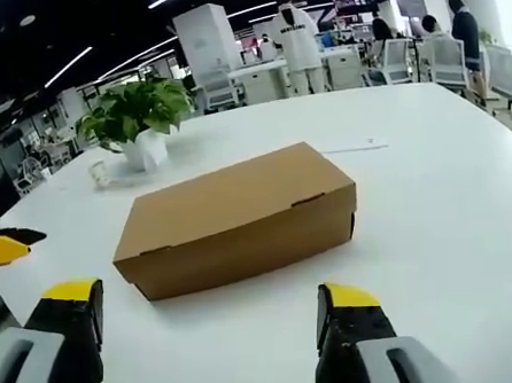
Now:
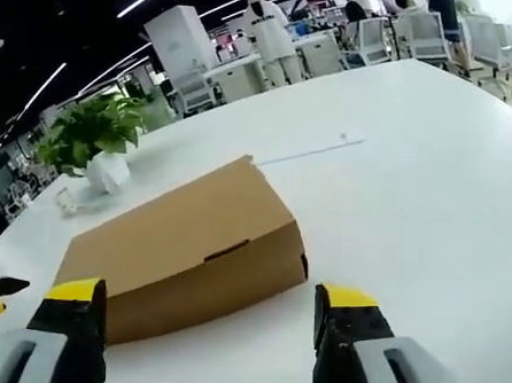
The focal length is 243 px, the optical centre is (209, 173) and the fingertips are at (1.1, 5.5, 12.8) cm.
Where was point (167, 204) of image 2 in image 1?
[225, 176]
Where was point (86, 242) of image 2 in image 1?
[147, 203]
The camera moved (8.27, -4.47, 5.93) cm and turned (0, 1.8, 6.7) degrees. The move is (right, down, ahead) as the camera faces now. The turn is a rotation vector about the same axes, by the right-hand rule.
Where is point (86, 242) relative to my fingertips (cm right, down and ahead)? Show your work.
In image 1: (147, 203)
Lens distortion: too large to triangulate
Depth by eye ≈ 30.3 cm
Right of the camera ≈ -17.5 cm
Down from the camera ≈ 9.8 cm
Offset = (right, down, depth) - fingertips = (-17.5, 9.8, 30.3) - (1.1, 5.5, 12.8) = (-18.6, 4.3, 17.5) cm
Between the fingers? no
